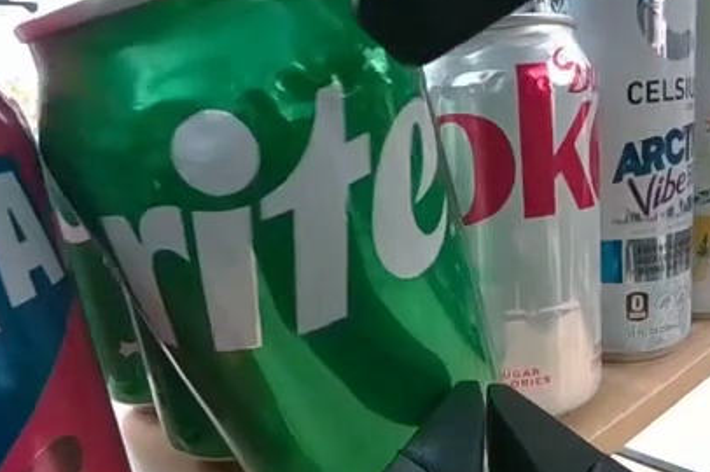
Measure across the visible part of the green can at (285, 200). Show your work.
Actual size ≈ 6.4 cm
Endpoints: (135, 297), (427, 110)
Size in the image = sqrt((427 - 135)^2 + (297 - 110)^2) = 347 px
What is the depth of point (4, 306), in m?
0.075
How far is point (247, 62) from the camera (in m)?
0.090
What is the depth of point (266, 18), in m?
0.091
